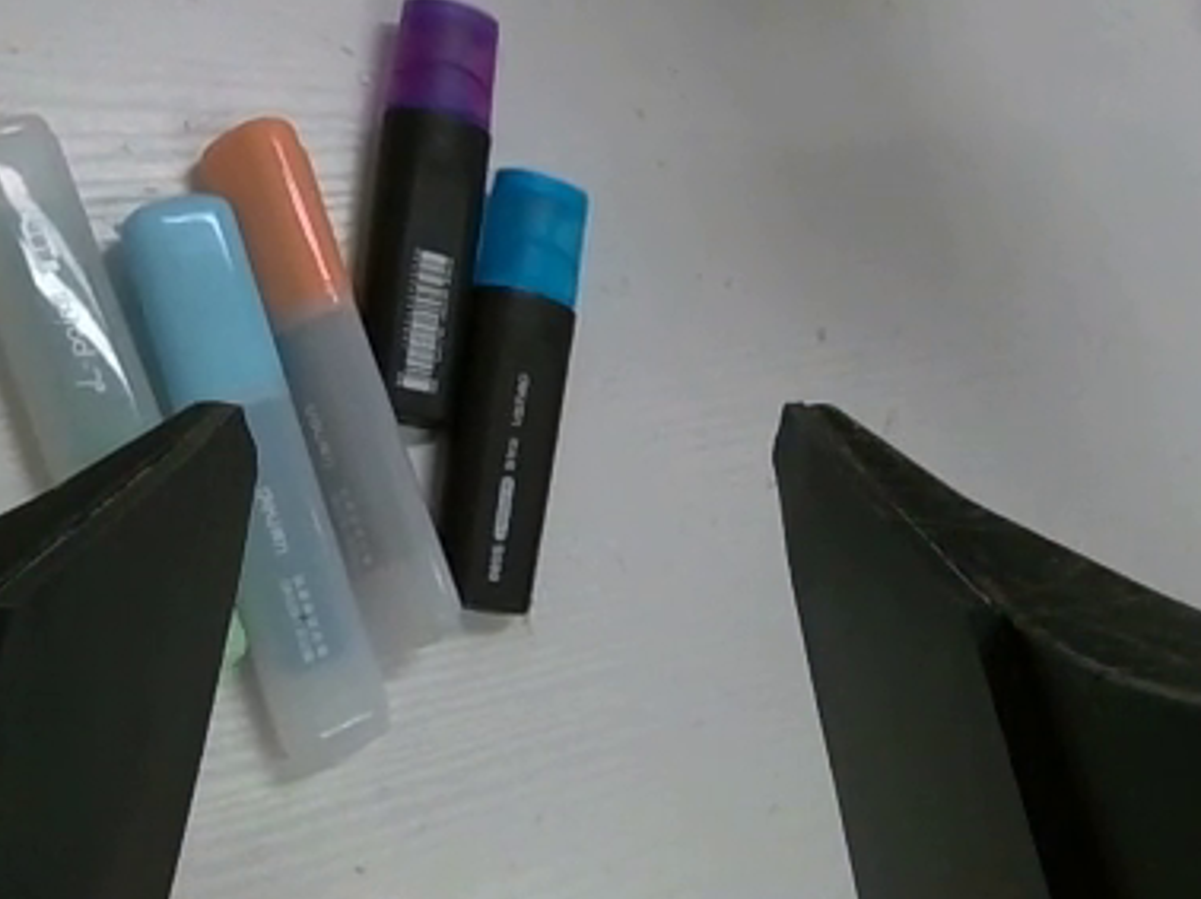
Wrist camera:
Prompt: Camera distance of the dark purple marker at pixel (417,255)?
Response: 28.7 centimetres

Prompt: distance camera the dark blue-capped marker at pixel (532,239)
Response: 30.0 centimetres

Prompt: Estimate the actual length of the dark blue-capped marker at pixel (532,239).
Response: 10.3 centimetres

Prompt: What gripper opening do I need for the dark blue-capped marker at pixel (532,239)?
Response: 2.4 centimetres

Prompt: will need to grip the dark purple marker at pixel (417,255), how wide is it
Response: 2.5 centimetres

